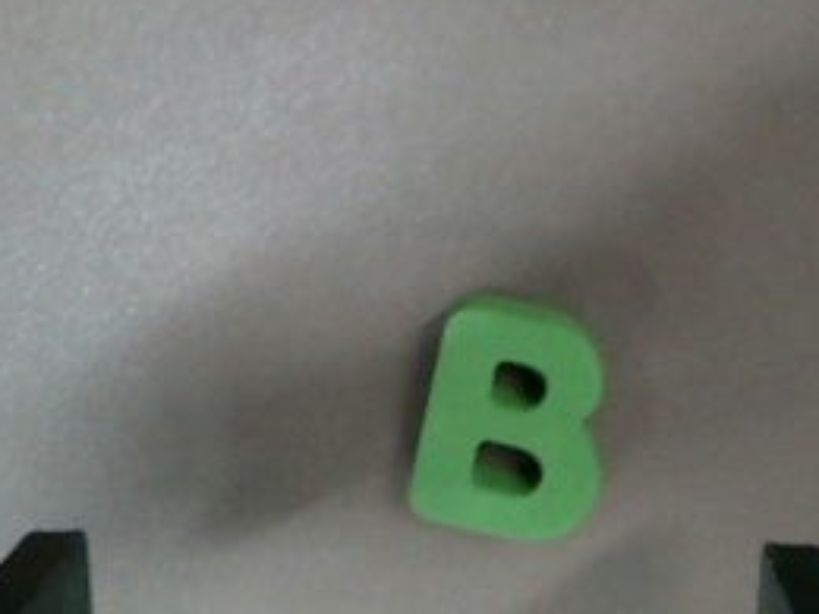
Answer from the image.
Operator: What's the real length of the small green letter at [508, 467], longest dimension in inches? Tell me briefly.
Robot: About 1.3 inches.
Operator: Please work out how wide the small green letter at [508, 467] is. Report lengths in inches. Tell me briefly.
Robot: My estimate is 0.9 inches.
